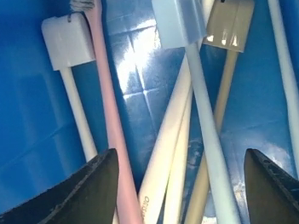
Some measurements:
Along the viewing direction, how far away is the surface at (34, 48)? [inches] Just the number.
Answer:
7.4
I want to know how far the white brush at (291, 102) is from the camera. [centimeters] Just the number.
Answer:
18.7
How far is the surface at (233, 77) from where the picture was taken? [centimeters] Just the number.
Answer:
19.7
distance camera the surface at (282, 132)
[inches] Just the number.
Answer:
7.8
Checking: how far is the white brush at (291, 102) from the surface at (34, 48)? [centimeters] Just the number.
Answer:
13.4
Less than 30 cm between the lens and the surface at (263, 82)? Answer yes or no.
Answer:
Yes
